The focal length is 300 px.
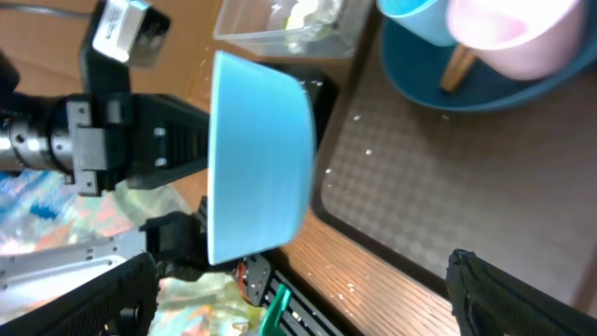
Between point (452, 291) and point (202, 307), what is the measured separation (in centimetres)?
126.6

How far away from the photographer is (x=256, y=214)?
139mm

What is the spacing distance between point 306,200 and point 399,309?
0.227m

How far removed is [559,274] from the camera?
22.0 cm

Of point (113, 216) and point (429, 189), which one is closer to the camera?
point (429, 189)

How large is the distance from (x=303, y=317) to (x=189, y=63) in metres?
0.792

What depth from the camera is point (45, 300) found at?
0.361 m

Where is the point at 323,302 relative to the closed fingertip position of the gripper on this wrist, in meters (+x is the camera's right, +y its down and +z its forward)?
(0.035, 0.138, 0.287)

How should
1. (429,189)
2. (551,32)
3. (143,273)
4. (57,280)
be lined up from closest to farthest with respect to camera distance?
(143,273) < (551,32) < (429,189) < (57,280)

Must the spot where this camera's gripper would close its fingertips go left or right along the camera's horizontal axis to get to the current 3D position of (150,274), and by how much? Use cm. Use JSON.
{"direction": "left", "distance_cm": 4.5}

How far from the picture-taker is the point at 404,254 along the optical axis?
1.026 feet

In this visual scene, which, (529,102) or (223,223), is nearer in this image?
(223,223)

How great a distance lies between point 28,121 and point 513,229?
1.231 feet

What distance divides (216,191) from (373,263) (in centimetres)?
26.4

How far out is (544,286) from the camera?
22.6cm

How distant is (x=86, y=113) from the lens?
17.8 centimetres

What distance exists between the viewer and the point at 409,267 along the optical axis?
12.01 inches

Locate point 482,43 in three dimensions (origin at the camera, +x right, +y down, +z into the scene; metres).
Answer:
(0.135, -0.089, 0.216)

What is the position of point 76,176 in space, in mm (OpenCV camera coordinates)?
(-135, 6, 185)

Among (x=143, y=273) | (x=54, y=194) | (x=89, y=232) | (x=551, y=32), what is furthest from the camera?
(x=89, y=232)

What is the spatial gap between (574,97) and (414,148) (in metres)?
0.133

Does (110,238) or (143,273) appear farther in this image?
(110,238)

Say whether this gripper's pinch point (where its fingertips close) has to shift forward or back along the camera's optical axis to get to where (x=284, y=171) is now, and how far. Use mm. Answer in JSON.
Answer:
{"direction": "forward", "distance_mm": 46}

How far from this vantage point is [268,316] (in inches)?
15.74

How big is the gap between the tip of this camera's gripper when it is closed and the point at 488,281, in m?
0.052

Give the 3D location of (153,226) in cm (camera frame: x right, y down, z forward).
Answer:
(-19.9, 8.4, 42.2)

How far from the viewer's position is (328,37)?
15.79 inches
